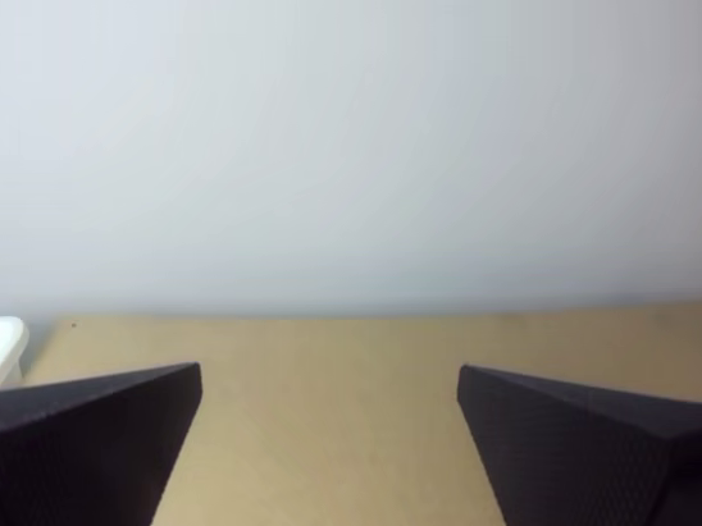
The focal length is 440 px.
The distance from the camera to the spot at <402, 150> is 59.5cm.
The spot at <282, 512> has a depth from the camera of 28.4cm.
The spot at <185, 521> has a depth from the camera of 26.2cm.
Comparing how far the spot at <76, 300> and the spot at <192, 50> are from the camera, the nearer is the spot at <192, 50>.
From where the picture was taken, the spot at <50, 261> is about 56.3cm away.
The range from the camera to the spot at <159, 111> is 51.8cm.
